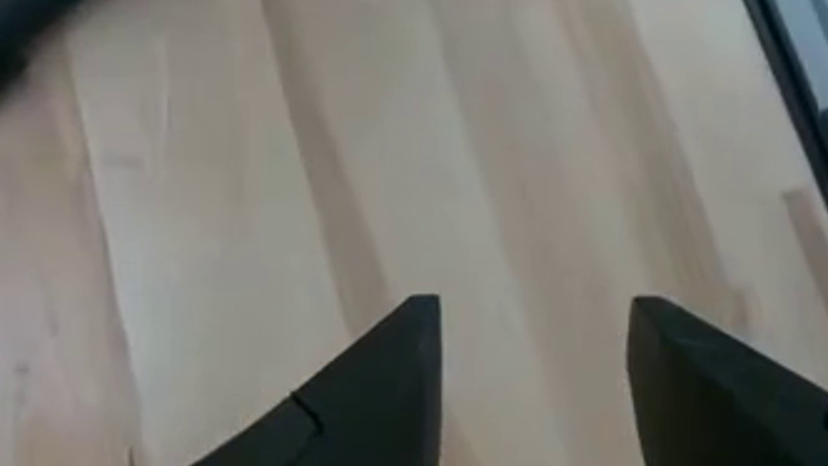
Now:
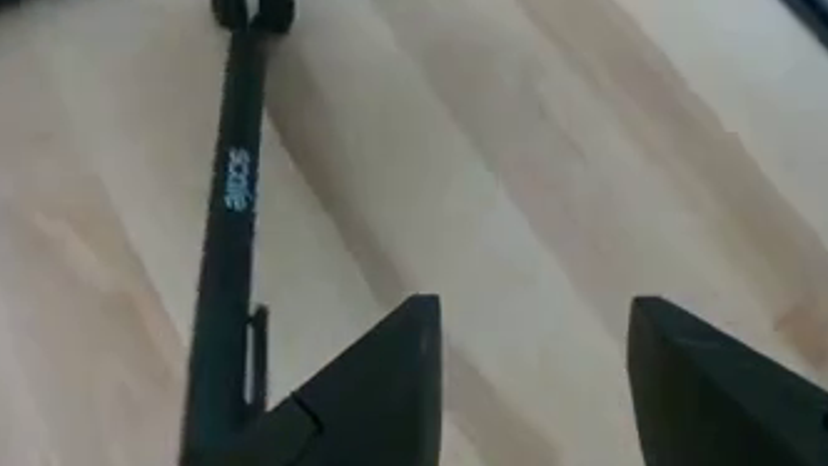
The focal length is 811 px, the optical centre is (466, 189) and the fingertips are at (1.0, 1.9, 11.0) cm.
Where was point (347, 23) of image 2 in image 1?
out of view
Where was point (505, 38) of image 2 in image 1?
out of view
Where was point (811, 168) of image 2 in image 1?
[733, 188]
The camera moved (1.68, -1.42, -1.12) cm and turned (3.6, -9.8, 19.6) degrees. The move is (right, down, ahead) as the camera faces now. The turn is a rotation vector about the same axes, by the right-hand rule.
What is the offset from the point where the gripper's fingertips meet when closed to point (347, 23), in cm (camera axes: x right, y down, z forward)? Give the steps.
Same point in image 1: out of view, so can't triangulate
Depth by eye ≈ 23.5 cm
Right of the camera = (x - centre x) · depth / focal length = (347 - 466) · 23.5 / 811 = -3.4 cm
Down from the camera = (y - centre y) · depth / focal length = (23 - 189) · 23.5 / 811 = -4.8 cm
Offset = (right, down, depth) - fingertips = (-3.4, -4.8, 23.5) - (1.0, 1.9, 11.0) = (-4.4, -6.7, 12.5) cm
Between the fingers? no
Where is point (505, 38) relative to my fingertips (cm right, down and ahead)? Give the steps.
Same point in image 1: out of view, so can't triangulate
Depth by eye ≈ 24.7 cm
Right of the camera = (x - centre x) · depth / focal length = (505 - 466) · 24.7 / 811 = 1.2 cm
Down from the camera = (y - centre y) · depth / focal length = (38 - 189) · 24.7 / 811 = -4.6 cm
Offset = (right, down, depth) - fingertips = (1.2, -4.6, 24.7) - (1.0, 1.9, 11.0) = (0.2, -6.5, 13.7) cm
Between the fingers? no
